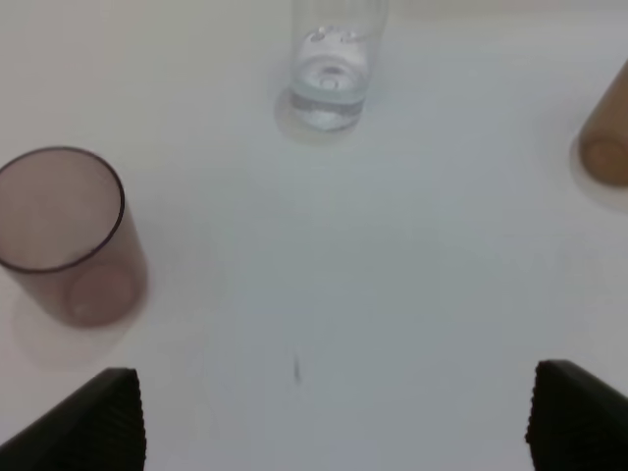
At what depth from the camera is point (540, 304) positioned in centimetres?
36.6

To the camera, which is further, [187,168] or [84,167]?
[187,168]

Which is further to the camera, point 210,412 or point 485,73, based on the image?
point 485,73

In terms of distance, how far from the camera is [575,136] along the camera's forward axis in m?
0.435

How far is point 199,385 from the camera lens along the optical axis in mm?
327

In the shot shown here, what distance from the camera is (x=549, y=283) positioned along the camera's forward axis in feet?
1.225

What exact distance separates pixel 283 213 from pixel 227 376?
11.1cm

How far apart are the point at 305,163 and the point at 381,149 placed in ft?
0.180

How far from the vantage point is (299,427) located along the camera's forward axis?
0.319 meters

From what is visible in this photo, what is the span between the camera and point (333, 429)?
0.320 meters

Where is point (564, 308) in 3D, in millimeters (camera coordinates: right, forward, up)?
(153, 365, -46)

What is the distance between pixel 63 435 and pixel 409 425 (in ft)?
0.867

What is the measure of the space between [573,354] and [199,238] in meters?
0.233

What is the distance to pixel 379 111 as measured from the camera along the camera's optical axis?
43.5cm

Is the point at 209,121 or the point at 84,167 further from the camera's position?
the point at 209,121

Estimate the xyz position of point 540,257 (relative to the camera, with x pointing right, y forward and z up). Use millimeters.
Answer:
(145, 382, -16)

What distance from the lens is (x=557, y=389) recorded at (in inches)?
4.14

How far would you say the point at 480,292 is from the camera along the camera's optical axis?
0.367m

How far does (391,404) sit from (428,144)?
18.7 centimetres

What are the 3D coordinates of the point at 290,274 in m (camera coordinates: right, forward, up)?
(-0.013, 0.364, -0.026)

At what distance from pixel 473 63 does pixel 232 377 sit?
303 millimetres
